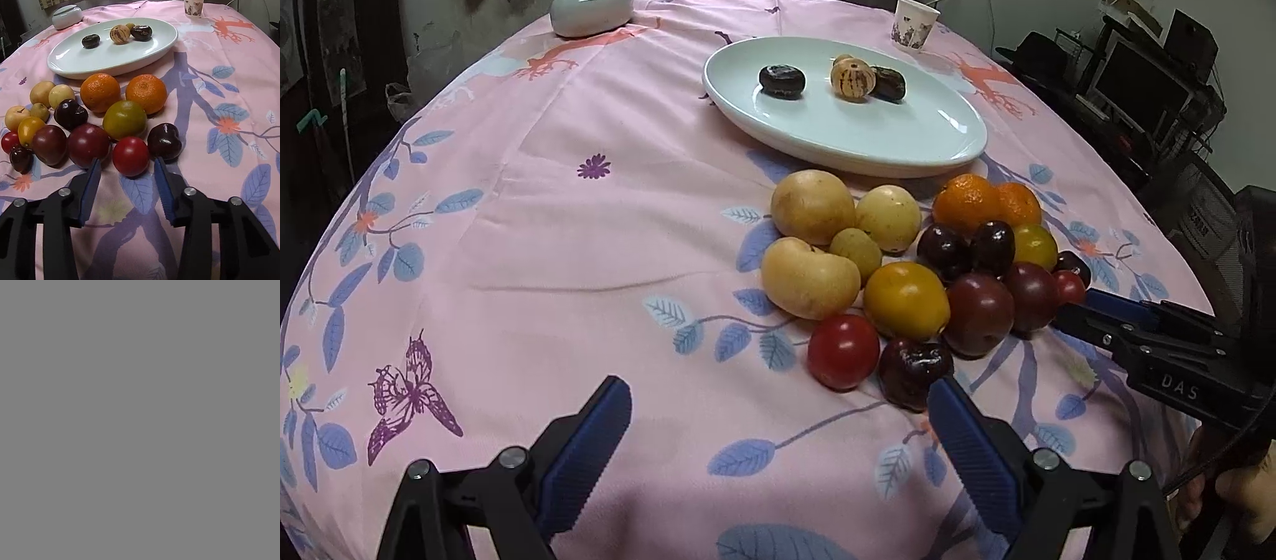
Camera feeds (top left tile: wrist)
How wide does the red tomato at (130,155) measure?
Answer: I'd put it at 1.2 in.
